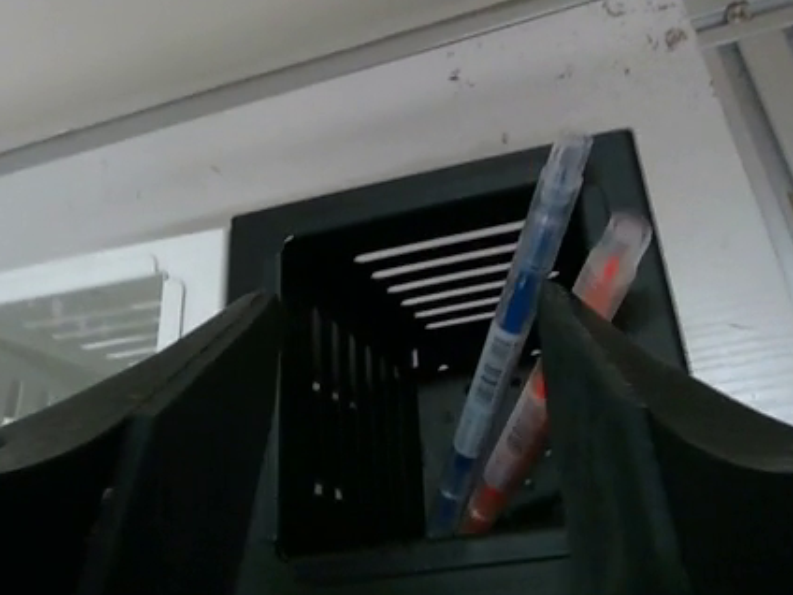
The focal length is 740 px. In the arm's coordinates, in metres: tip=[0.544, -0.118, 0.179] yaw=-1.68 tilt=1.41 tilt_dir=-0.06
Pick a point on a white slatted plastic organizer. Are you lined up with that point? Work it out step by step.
White slatted plastic organizer: at (2, 345)
Where the gripper would land, going straight down: (464, 370)
Error right in the picture: about -0.144 m
Error up in the picture: about 0.019 m
Picture right, in the arm's axes = (cos(yaw), sin(yaw)) = (cos(-1.68), sin(-1.68)) = (-0.109, -0.994)
Picture up, in the arm's axes = (-sin(yaw), cos(yaw)) = (0.994, -0.109)
Move = error right * picture right + error up * picture up = -0.144 * (-0.109, -0.994) + 0.019 * (0.994, -0.109) = (0.035, 0.141) m
Target = tip + move = (0.544, -0.118) + (0.035, 0.141) = (0.579, 0.023) m
Length of the move = sqrt(0.035^2 + 0.141^2) = 0.145 m
Lined up (within 0.02 m)? 0.145 >= 0.02, so no
